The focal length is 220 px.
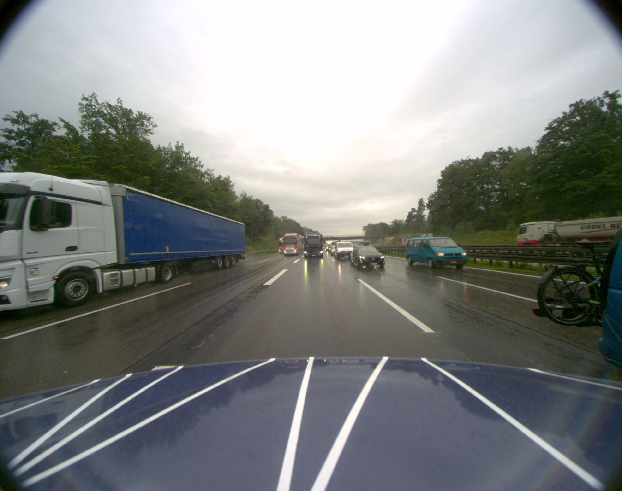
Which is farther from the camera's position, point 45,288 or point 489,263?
point 489,263

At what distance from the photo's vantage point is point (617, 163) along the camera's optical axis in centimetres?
3379

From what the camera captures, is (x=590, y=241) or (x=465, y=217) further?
(x=465, y=217)

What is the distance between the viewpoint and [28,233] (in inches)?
211

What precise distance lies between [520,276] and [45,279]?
32.9ft

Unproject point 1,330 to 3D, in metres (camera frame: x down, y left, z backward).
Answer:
(1.90, 7.18, -5.05)

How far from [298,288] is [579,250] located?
7.28m

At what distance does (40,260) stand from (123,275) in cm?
234

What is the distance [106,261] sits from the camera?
7.20 metres

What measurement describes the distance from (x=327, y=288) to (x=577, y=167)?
54.8m

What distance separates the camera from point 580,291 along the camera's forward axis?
231 centimetres

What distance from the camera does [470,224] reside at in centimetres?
5366

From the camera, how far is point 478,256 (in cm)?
1366

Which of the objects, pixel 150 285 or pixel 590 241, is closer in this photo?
pixel 590 241

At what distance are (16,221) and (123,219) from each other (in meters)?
2.39

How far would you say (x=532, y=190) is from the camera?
4004cm

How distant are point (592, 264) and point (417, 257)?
12621 mm

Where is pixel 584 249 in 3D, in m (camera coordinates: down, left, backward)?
(0.01, -2.94, -2.36)

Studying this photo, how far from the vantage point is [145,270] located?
924 centimetres

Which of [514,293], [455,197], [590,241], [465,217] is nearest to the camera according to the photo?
[590,241]

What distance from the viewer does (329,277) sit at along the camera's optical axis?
37.7 ft

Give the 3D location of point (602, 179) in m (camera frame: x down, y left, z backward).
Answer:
(-10.03, -42.29, -31.85)

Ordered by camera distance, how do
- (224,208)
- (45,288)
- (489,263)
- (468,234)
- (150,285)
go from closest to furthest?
(45,288)
(150,285)
(489,263)
(224,208)
(468,234)
